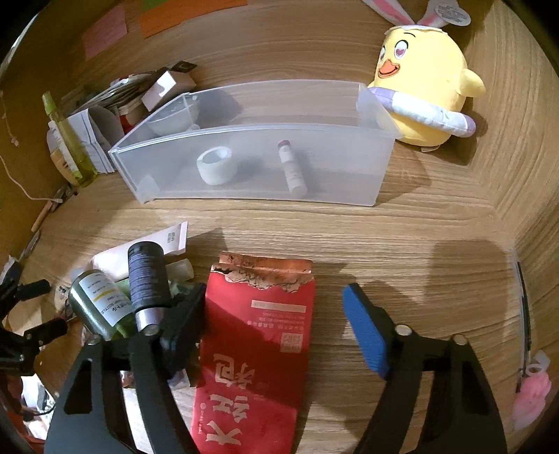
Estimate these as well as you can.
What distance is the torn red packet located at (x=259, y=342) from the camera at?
0.093 metres
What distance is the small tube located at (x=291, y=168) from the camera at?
0.158 metres
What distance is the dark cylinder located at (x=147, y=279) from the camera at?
0.103 metres
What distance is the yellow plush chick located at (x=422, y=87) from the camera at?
0.149 metres
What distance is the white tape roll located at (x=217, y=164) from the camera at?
0.165 metres
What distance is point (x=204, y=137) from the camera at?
0.143 metres
